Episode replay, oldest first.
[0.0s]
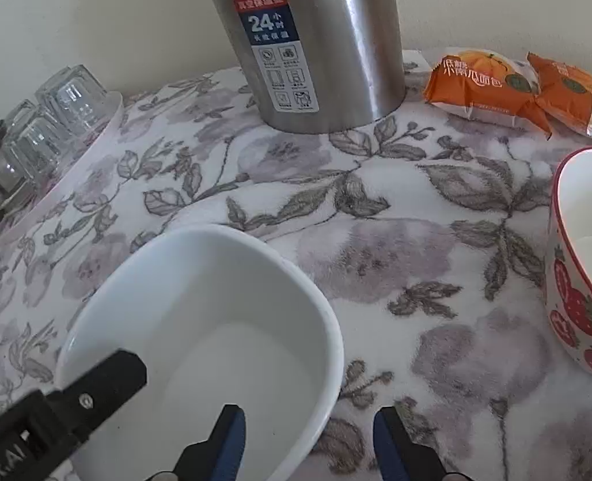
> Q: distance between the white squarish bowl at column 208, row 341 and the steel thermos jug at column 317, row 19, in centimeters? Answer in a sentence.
The white squarish bowl at column 208, row 341 and the steel thermos jug at column 317, row 19 sit about 20.0 centimetres from each other.
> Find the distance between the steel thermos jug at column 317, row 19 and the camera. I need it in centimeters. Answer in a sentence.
The picture puts the steel thermos jug at column 317, row 19 at a depth of 18.9 centimetres.
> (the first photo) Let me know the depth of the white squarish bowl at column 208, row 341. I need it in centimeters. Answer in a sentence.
From the lens, the white squarish bowl at column 208, row 341 is about 17.3 centimetres away.
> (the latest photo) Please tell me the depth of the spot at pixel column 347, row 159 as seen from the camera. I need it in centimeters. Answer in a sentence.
The range from the camera to the spot at pixel column 347, row 159 is 23.1 centimetres.
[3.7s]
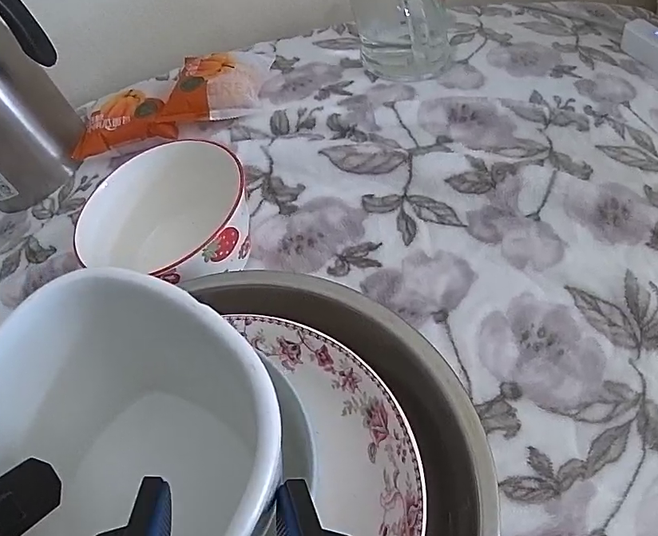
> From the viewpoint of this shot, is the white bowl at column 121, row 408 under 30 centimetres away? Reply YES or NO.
YES
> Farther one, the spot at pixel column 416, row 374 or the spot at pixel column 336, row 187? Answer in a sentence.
Seen from the camera, of the spot at pixel column 416, row 374 and the spot at pixel column 336, row 187 the further one is the spot at pixel column 336, row 187.
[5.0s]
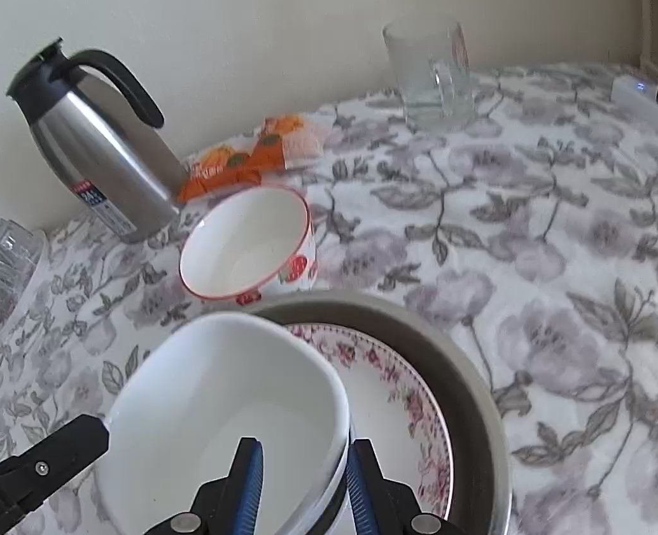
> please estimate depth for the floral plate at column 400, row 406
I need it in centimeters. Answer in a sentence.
The floral plate at column 400, row 406 is at a depth of 20.0 centimetres.
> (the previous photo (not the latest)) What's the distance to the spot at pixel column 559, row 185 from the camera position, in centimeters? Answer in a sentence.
From where the picture was taken, the spot at pixel column 559, row 185 is about 30.2 centimetres away.
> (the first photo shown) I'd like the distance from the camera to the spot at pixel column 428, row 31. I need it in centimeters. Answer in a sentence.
The range from the camera to the spot at pixel column 428, row 31 is 32.2 centimetres.
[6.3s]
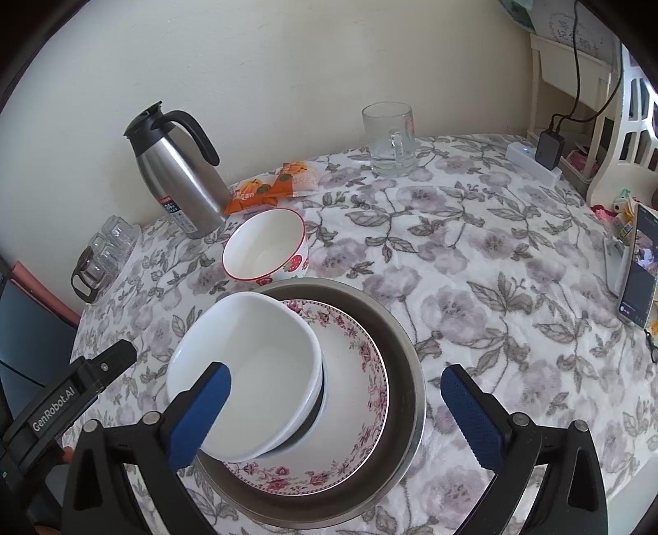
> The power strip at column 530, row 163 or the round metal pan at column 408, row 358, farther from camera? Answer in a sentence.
Depth comparison of the power strip at column 530, row 163 and the round metal pan at column 408, row 358: the farther is the power strip.
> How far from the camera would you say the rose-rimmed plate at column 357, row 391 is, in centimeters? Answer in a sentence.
The depth of the rose-rimmed plate at column 357, row 391 is 20.7 centimetres.
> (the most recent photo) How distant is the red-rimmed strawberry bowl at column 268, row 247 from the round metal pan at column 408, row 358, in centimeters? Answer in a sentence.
The red-rimmed strawberry bowl at column 268, row 247 lies at a distance from the round metal pan at column 408, row 358 of about 25.7 centimetres.
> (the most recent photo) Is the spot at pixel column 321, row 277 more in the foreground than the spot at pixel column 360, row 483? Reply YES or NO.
NO
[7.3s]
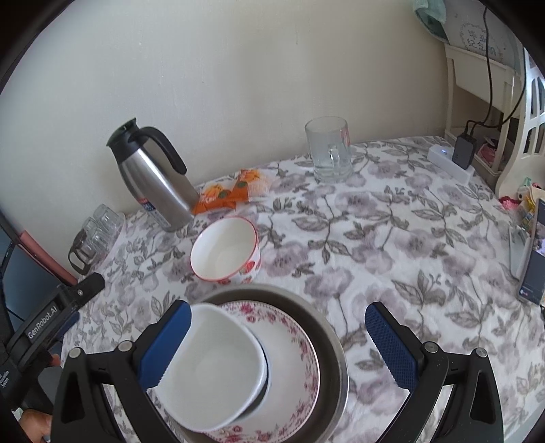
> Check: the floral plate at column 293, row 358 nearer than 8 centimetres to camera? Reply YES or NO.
NO
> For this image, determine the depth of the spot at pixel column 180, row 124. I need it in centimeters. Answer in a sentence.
The estimated depth of the spot at pixel column 180, row 124 from the camera is 42.6 centimetres.
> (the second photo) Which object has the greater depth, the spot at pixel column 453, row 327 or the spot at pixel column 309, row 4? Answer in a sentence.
Given the spot at pixel column 453, row 327 and the spot at pixel column 309, row 4, the farther one from the lens is the spot at pixel column 309, row 4.
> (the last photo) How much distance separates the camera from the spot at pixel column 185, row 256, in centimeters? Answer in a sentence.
Seen from the camera, the spot at pixel column 185, row 256 lies at a depth of 38.4 centimetres.
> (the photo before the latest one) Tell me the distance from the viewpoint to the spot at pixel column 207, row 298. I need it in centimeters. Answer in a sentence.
The distance between the lens and the spot at pixel column 207, row 298 is 35.1 centimetres.
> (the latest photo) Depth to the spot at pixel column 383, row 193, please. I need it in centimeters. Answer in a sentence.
The spot at pixel column 383, row 193 appears at a camera distance of 33.8 centimetres.
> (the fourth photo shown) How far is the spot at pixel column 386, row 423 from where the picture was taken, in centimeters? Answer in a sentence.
The z-distance from the camera to the spot at pixel column 386, row 423 is 16.7 centimetres.
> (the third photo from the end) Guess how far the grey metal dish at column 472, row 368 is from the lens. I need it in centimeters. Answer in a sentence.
The picture puts the grey metal dish at column 472, row 368 at a depth of 18.1 centimetres.
